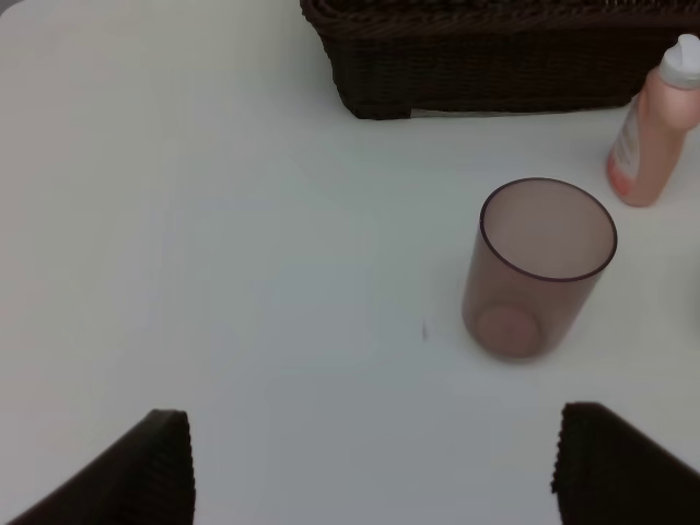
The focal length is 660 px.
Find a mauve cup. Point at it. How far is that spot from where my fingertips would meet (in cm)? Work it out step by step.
Where the fingertips would meet: at (374, 429), depth ≈ 12.4 cm
Mauve cup: at (545, 246), depth ≈ 37.7 cm
Forward = object depth − fingertip depth = 37.7 − 12.4 = 25.3 cm
Right of the fingertips ≈ 10.4 cm
Down from the fingertips ≈ -4.2 cm
Total distance = √(forward² + right² + down²) = √(25.3² + 10.4² + (-4.2)²) = 27.7 cm
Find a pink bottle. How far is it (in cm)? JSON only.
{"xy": [664, 112], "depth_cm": 41.9}
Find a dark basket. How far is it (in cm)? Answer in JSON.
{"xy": [405, 55], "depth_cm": 46.8}
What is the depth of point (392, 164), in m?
0.50
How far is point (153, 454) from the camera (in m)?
0.10
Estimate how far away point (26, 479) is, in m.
0.36
